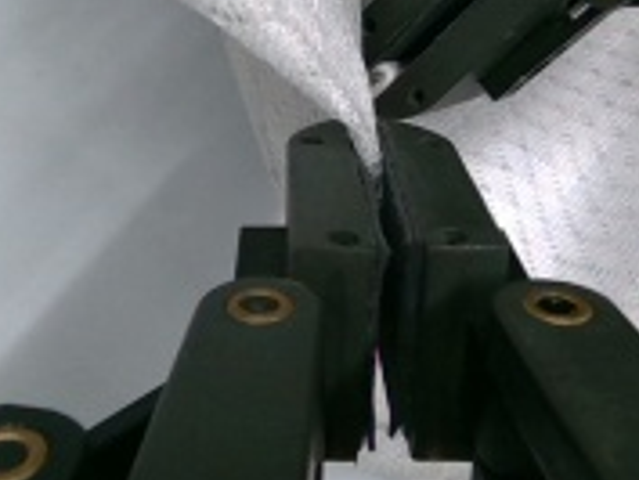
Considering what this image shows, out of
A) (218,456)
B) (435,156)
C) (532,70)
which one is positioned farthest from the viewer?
(532,70)

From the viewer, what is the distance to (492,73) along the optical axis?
0.445 ft

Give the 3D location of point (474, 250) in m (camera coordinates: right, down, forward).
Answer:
(0.015, 0.001, 0.078)

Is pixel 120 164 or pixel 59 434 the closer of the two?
pixel 59 434

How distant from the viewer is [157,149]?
0.150 m

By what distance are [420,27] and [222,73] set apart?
43mm

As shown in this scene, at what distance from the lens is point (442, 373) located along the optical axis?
81 millimetres

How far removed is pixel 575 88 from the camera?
0.170 m

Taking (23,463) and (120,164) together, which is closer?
(23,463)

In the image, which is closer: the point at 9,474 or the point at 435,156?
the point at 9,474

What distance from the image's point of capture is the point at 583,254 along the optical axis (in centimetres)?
16.5

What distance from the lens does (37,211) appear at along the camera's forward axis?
0.467 ft

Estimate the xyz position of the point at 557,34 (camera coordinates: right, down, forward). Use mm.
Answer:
(39, -34, 127)

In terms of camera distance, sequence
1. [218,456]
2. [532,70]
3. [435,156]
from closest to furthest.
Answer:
[218,456] → [435,156] → [532,70]

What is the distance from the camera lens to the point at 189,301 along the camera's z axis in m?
0.145

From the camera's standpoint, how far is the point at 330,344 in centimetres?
8.2

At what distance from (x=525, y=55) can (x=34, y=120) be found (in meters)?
0.090

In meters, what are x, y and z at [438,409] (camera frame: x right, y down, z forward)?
(0.012, 0.017, 0.082)

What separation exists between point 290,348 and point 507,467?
0.026 m

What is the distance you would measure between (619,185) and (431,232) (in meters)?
0.103

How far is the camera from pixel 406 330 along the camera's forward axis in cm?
8.2
